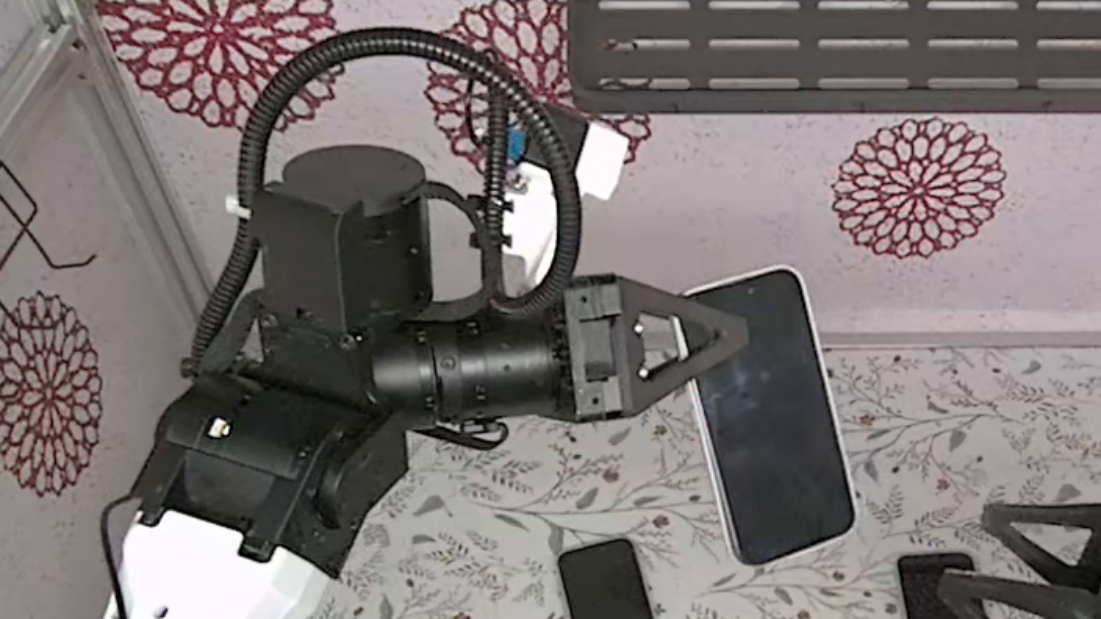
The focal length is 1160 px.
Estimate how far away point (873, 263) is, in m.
1.211
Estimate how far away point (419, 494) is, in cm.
111.5
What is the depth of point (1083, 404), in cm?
119.2
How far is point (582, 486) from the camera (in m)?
1.117
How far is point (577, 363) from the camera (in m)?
0.514
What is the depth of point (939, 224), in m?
1.184
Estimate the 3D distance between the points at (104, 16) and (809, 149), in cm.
62.3
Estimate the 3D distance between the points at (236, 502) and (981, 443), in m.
0.854
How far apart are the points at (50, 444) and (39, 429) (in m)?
0.019
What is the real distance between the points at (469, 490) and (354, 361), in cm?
65.0
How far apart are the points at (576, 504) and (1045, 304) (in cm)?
55.4
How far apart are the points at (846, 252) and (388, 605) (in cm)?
57.2
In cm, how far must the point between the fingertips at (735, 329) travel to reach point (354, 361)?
19.8
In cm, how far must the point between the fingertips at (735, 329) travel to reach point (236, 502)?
25.7
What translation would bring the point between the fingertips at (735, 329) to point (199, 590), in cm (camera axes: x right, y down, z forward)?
-20.1, 11.4, -16.1
